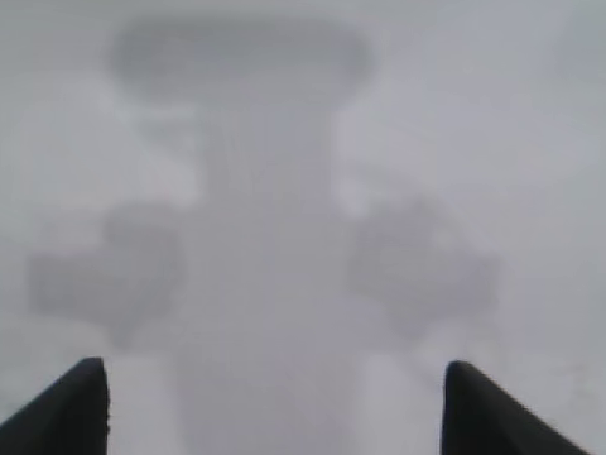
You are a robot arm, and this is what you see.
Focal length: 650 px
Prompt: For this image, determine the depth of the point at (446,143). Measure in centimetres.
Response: Depth: 21.9cm.

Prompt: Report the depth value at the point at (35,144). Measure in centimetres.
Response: 21.6cm from the camera.

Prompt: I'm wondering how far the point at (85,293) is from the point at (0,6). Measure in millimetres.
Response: roughly 98mm

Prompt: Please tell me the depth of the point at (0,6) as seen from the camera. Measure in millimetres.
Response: Roughly 211mm.

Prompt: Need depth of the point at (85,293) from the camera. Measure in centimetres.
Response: Looks like 22.3cm.

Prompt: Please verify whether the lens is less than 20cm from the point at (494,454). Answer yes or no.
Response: yes

